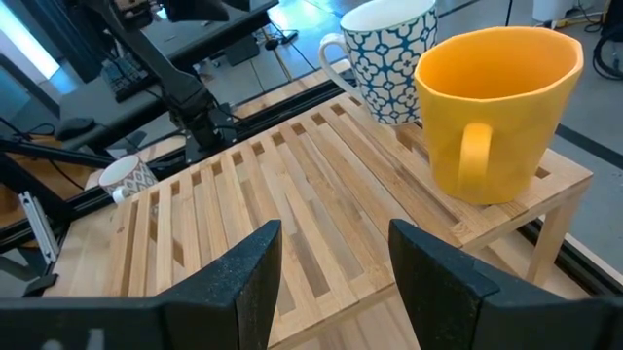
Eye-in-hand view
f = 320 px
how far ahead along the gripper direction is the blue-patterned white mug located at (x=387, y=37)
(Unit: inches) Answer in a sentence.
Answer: For the fingertips to be even with the blue-patterned white mug located at (x=387, y=37), the arm must advance 7.3 inches.
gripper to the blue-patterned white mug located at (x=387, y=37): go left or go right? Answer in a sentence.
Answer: In this image, the blue-patterned white mug located at (x=387, y=37) sits on the gripper's right.
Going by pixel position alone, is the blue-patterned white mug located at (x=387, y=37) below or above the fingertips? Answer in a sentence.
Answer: In the image, the blue-patterned white mug located at (x=387, y=37) is above the fingertips.
